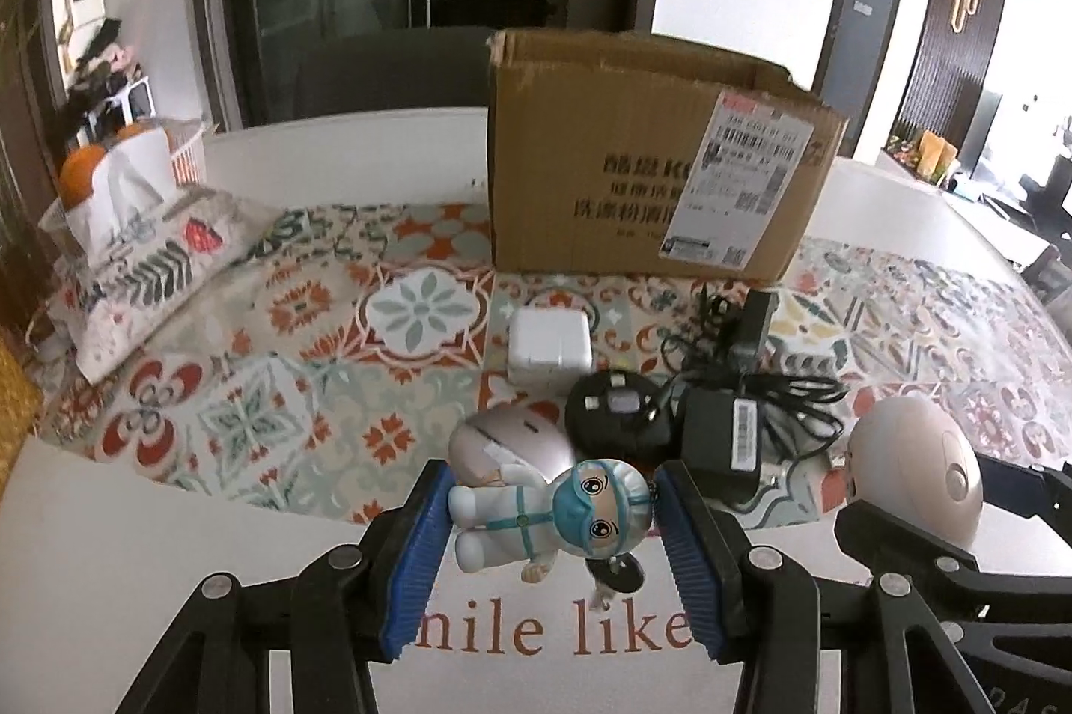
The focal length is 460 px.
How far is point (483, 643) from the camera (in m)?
0.168
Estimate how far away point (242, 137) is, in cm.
55.0
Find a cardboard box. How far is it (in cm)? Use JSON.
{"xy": [598, 120], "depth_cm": 24.0}
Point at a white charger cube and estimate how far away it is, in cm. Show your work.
Position in the image: (549, 340)
Edges: (550, 391), (552, 307)
Span in the image = sqrt((552 - 550)^2 + (391 - 307)^2) = 84 px
Physical span ≈ 4.8 cm
Depth = focal length * physical span / span in the image = 460 * 4.8 / 84 = 26.3 cm
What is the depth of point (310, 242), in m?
0.351
